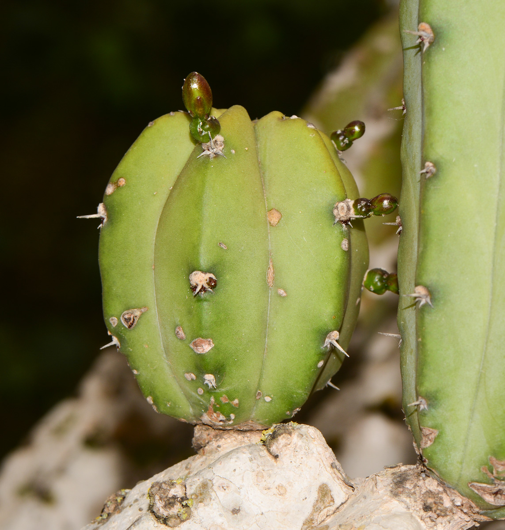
The depth at the round green cactus segment at x=230, y=268 is 184 millimeters.
The distance separating the cluster of buds at x=200, y=107 and the round green cactus segment at x=230, y=268 is roughly 37 millimeters.
The estimated depth of the cluster of buds at x=200, y=107 from the camera is 184 millimeters.
The distance from the camera to the spot at pixel x=204, y=102 is 184 millimeters.
The distance separating the spot at pixel x=478, y=43 and the spot at pixel x=275, y=361 is roughly 84 millimeters.
